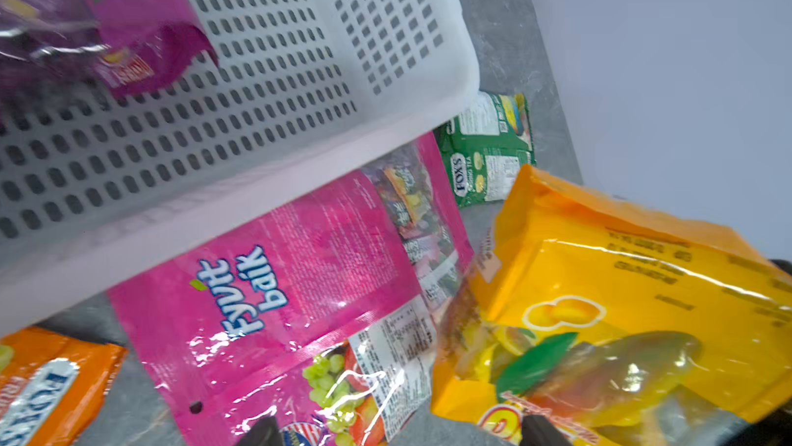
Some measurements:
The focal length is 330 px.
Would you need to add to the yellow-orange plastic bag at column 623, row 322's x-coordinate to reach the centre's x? no
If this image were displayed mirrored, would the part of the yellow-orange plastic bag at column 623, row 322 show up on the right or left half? left
